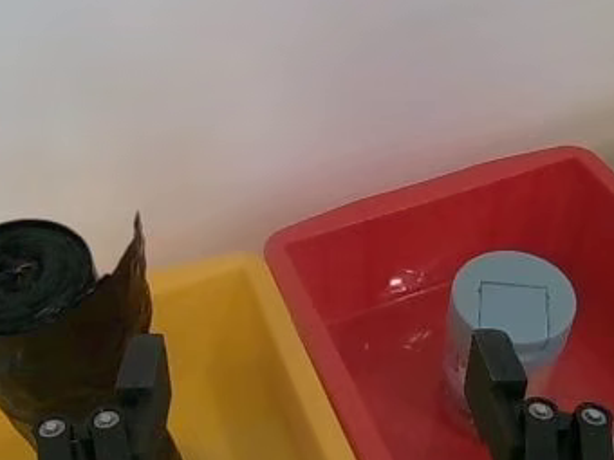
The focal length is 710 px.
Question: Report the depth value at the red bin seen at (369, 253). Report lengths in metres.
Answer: 0.376 metres.

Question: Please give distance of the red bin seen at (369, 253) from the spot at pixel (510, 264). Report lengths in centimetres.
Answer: 8.8 centimetres.

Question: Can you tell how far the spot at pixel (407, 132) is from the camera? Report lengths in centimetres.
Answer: 40.4 centimetres.

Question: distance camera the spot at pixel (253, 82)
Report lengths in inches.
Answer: 13.7 inches.

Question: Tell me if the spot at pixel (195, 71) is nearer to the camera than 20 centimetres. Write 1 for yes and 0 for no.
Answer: 0

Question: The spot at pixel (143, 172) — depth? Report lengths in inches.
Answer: 13.9 inches.

